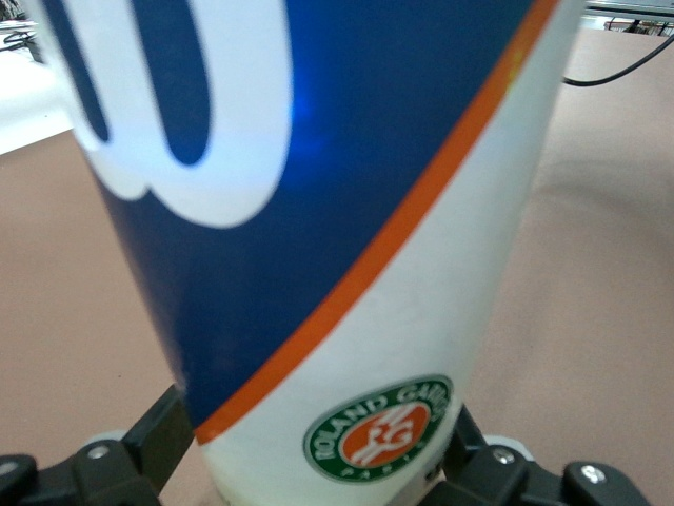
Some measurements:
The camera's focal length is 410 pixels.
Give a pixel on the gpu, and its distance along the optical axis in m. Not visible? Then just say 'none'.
none
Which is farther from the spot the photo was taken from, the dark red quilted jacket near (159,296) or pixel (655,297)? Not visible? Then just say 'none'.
none
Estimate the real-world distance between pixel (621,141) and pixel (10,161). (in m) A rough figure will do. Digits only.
0.64
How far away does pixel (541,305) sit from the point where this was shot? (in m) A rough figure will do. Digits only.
0.26
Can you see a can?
Yes
